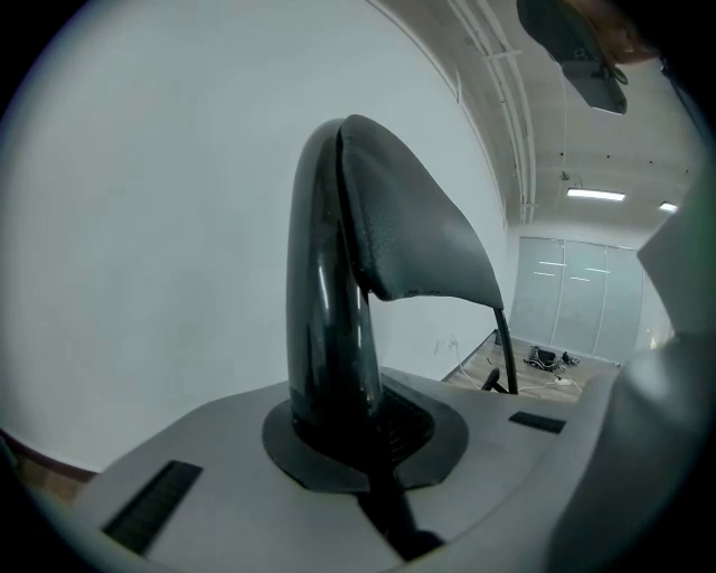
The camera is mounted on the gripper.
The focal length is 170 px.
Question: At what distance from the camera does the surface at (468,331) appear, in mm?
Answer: About 1194 mm.

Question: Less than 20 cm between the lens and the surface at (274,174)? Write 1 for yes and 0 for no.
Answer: 0

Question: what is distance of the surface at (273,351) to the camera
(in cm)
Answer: About 28.8 cm.

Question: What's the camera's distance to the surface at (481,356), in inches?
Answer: About 63.5 in.

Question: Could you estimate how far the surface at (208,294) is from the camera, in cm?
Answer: About 21.0 cm.

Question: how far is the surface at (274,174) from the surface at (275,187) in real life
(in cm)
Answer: About 2.5 cm.

